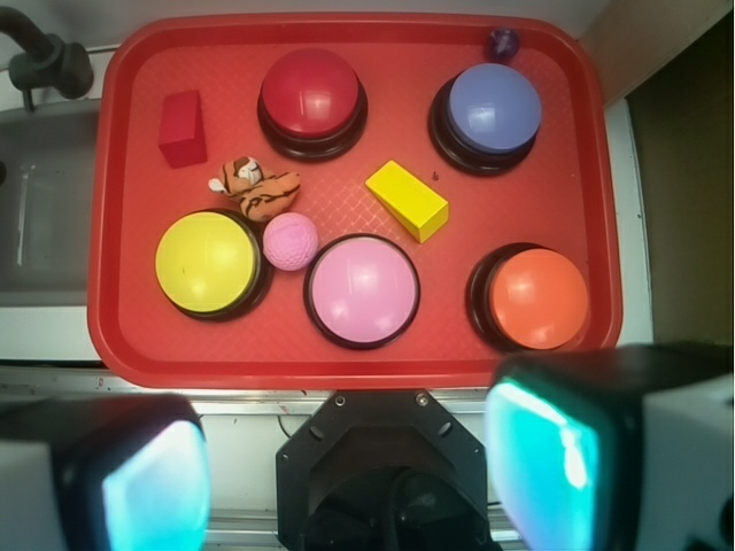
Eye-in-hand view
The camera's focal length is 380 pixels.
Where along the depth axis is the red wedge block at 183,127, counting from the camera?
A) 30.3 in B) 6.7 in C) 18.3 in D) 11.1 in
D) 11.1 in
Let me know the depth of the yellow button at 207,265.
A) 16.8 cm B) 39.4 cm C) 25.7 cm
C) 25.7 cm
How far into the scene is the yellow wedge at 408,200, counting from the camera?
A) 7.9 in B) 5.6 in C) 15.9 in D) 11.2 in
D) 11.2 in
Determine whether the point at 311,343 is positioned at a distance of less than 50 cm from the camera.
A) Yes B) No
A) Yes
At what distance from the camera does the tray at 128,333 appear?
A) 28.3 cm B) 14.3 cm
A) 28.3 cm
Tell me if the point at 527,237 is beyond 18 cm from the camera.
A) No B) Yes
B) Yes
